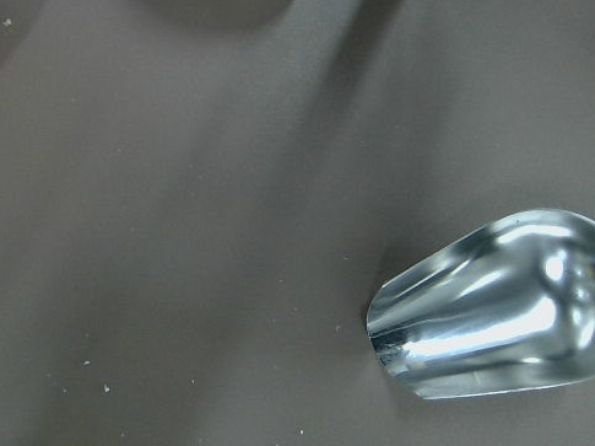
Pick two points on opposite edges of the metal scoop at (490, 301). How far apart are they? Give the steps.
True span ≈ 9.5 cm
Edge pixels: (482, 228), (501, 394)
Span in the image = √((501 − 482)² + (394 − 228)²) = 167 px
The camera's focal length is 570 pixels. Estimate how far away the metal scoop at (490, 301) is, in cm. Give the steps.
Distance = focal length × true span ÷ span in the image = 570 × 9.5 ÷ 167 = 32.4 cm
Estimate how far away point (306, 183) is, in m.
0.371
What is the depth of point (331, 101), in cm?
38.5
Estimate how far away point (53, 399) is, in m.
0.336
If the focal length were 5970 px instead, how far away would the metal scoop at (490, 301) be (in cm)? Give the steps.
Distance = focal length × true span ÷ span in the image = 5970 × 9.5 ÷ 167 = 339.6 cm
